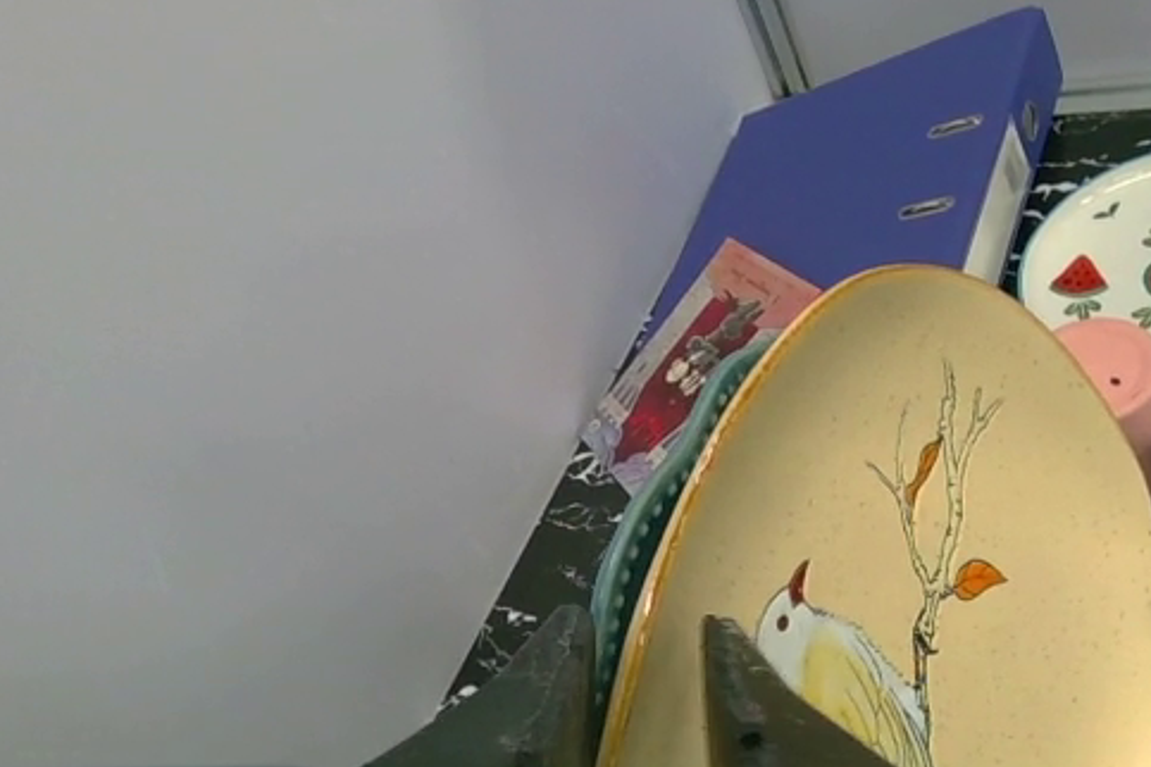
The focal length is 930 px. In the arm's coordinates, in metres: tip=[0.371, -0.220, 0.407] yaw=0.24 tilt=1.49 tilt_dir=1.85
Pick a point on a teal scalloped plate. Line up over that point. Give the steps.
Teal scalloped plate: pixel (627, 558)
Spot straight below the gripper: (654, 641)
Error right in the picture: about -0.002 m
Error up in the picture: about 0.012 m
Picture right, in the arm's axes = (cos(yaw), sin(yaw)) = (cos(0.24), sin(0.24)) = (0.971, 0.238)
Picture up, in the arm's axes = (-sin(yaw), cos(yaw)) = (-0.238, 0.971)
Move = error right * picture right + error up * picture up = -0.002 * (0.971, 0.238) + 0.012 * (-0.238, 0.971) = (-0.005, 0.011) m
New position = tip + move = (0.371, -0.220) + (-0.005, 0.011) = (0.366, -0.209) m
Length of the move = sqrt((-0.005)^2 + 0.011^2) = 0.012 m
Already lined up (within 0.02 m)? 0.012 < 0.02, so yes
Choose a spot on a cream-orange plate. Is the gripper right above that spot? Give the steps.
Cream-orange plate: pixel (913, 506)
Spot straight below the gripper: (654, 641)
Error right in the picture: about 0.035 m
Error up in the picture: about 0.056 m
Picture right, in the arm's axes = (cos(yaw), sin(yaw)) = (cos(0.24), sin(0.24)) = (0.971, 0.238)
Picture up, in the arm's axes = (-sin(yaw), cos(yaw)) = (-0.238, 0.971)
Move = error right * picture right + error up * picture up = 0.035 * (0.971, 0.238) + 0.056 * (-0.238, 0.971) = (0.021, 0.063) m
New position = tip + move = (0.371, -0.220) + (0.021, 0.063) = (0.392, -0.157) m
Length of the move = sqrt(0.021^2 + 0.063^2) = 0.066 m
Lined up (within 0.02 m)? 0.066 >= 0.02, so no
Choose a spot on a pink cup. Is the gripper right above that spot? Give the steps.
Pink cup: pixel (1116, 351)
Spot straight below the gripper: (654, 641)
Error right in the picture: about 0.115 m
Error up in the picture: about 0.237 m
Picture right, in the arm's axes = (cos(yaw), sin(yaw)) = (cos(0.24), sin(0.24)) = (0.971, 0.238)
Picture up, in the arm's axes = (-sin(yaw), cos(yaw)) = (-0.238, 0.971)
Move = error right * picture right + error up * picture up = 0.115 * (0.971, 0.238) + 0.237 * (-0.238, 0.971) = (0.055, 0.257) m
New position = tip + move = (0.371, -0.220) + (0.055, 0.257) = (0.426, 0.037) m
Length of the move = sqrt(0.055^2 + 0.257^2) = 0.263 m
Lined up (within 0.02 m)? 0.263 >= 0.02, so no
